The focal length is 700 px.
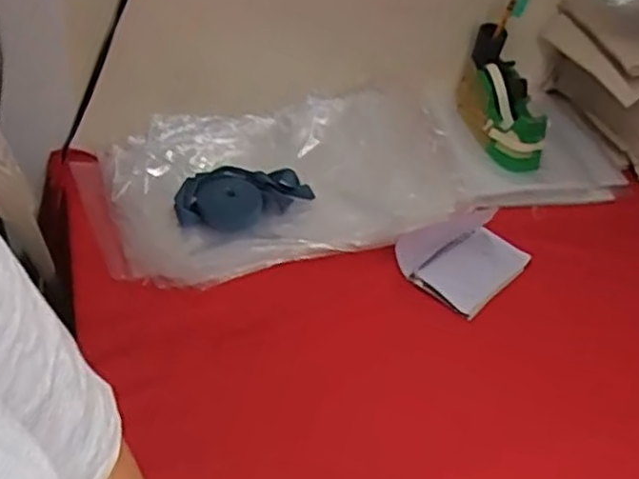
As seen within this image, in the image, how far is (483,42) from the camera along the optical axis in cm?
101.1

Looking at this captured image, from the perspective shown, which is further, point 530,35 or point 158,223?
point 530,35

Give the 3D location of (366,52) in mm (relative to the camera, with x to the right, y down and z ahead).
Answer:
(74, -297, 1123)

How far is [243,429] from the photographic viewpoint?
65.5cm

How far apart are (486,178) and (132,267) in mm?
474

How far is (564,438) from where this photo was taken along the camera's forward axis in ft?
2.208

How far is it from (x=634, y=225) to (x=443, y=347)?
0.387 metres

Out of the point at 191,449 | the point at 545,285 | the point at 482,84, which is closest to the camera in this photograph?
the point at 191,449

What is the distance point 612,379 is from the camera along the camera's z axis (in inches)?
28.62

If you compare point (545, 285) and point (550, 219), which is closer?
point (545, 285)

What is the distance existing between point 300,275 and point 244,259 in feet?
0.236

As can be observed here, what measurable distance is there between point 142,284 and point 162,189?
16.1cm

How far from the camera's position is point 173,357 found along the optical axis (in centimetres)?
71.5

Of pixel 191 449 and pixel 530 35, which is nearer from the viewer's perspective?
pixel 191 449

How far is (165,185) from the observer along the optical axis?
0.927 m

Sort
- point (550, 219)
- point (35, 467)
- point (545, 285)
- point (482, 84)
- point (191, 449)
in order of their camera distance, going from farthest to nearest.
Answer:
point (482, 84)
point (550, 219)
point (545, 285)
point (191, 449)
point (35, 467)

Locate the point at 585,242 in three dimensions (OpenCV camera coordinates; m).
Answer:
(0.344, 0.004, 0.903)

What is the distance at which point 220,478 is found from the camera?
2.021 feet

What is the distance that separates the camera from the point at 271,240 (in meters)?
0.837

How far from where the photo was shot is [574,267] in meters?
0.862

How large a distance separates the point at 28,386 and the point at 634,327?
0.679 metres

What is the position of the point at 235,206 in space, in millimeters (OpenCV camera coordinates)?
(-104, -41, 879)
